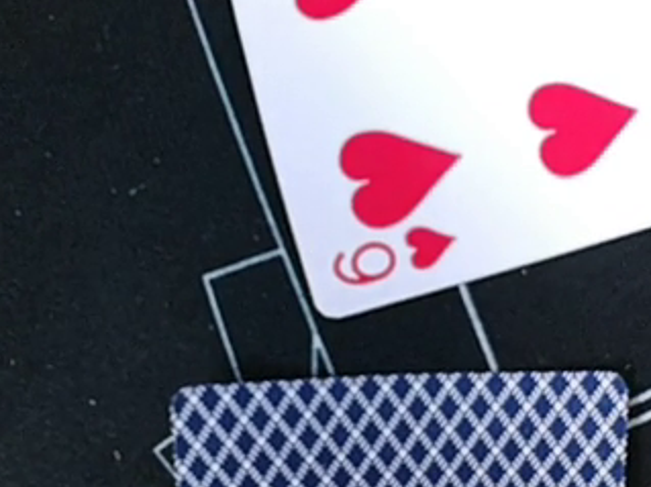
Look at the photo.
Question: I'd like the distance from the camera to the surface at <217, 433>.
Answer: about 0.088m

Question: What distance is the surface at <496, 119> from the camera at?
Answer: about 0.091m

Question: Depth reading at the surface at <570, 355>?
Answer: about 0.091m

Question: What's the distance from my viewpoint to the surface at <449, 267>?
Answer: about 0.092m

Question: How far is the surface at <90, 70> from where the picture was taken?
Answer: about 0.097m

